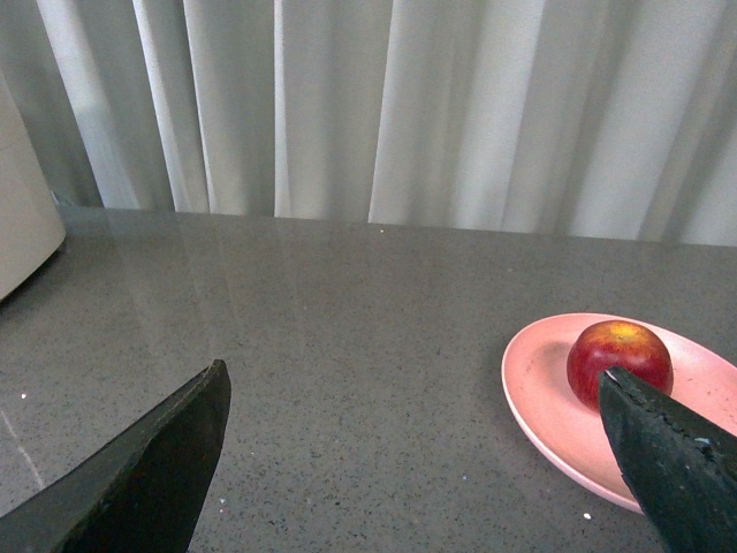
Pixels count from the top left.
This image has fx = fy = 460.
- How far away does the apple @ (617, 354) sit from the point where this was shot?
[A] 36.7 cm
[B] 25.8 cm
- A
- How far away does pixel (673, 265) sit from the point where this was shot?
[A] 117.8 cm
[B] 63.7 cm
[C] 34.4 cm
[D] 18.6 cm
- B
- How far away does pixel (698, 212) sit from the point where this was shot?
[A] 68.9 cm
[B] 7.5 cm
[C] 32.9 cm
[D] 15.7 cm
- A
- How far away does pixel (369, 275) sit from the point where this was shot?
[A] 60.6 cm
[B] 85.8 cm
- A
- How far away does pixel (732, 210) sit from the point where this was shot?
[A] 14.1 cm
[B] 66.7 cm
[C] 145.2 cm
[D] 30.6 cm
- B
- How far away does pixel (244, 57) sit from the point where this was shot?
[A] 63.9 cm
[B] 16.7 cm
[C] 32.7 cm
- A
